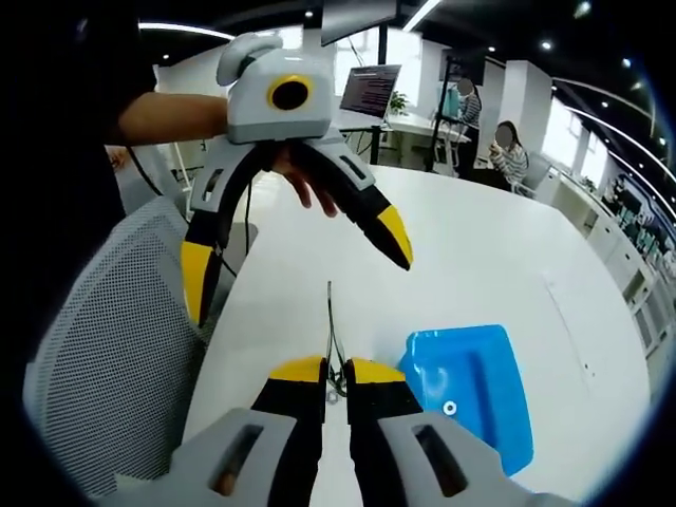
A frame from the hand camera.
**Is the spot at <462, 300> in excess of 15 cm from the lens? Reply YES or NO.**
YES.

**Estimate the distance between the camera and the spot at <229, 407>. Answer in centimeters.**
Approximately 16.8 cm.

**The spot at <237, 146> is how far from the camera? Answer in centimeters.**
Approximately 13.4 cm.

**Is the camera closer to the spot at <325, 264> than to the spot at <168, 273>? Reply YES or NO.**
NO.

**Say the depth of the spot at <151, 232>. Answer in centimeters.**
Approximately 18.8 cm.

